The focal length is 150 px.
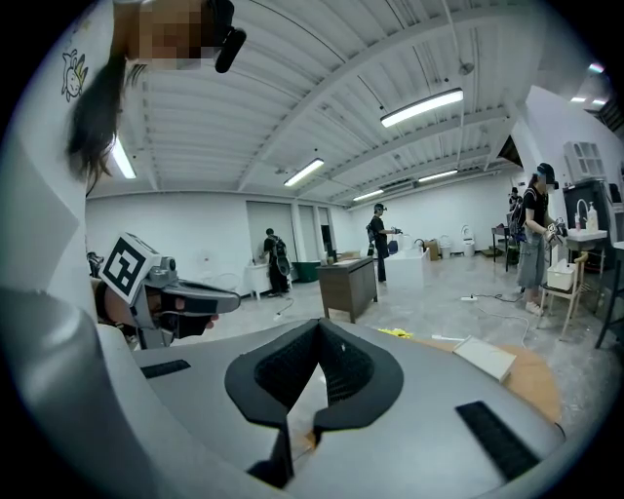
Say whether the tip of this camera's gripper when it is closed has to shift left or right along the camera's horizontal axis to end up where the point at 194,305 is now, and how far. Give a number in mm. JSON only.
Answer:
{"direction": "left", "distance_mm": 141}

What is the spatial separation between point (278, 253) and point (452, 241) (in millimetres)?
5262

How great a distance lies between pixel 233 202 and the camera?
343.6cm

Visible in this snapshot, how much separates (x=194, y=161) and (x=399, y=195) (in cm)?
570.4

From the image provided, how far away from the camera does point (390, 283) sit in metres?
2.685

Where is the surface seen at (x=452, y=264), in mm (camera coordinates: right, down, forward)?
(3499, 415, 3090)

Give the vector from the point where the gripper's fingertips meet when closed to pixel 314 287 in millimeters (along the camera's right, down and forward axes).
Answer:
(-133, 932, 3519)

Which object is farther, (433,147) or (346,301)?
(433,147)

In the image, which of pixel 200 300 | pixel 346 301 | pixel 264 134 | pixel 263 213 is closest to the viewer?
pixel 200 300

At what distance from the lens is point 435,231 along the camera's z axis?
13.577 feet

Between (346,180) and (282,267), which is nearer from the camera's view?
(282,267)

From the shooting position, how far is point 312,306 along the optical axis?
248.5 cm

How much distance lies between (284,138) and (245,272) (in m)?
3.038

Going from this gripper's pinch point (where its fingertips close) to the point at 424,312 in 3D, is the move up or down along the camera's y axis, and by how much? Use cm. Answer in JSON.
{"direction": "down", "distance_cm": 74.8}

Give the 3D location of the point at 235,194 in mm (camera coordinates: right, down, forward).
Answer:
(-2254, -1454, 3479)

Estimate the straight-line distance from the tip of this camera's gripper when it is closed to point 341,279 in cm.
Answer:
158.9

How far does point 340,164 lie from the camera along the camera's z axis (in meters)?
3.262

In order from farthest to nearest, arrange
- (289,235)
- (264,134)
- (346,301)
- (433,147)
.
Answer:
(289,235) > (433,147) > (264,134) > (346,301)

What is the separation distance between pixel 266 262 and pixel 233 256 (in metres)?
0.840

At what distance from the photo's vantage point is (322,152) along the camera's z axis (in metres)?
2.687

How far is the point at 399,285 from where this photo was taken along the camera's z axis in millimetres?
2555

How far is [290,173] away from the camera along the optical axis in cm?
334.4

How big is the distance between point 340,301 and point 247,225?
316.5cm

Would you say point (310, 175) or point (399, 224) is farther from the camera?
point (399, 224)

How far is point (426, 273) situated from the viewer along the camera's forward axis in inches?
101.30

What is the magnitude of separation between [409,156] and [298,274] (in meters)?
4.372

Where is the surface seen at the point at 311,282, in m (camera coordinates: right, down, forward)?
(-0.245, 0.963, 4.181)
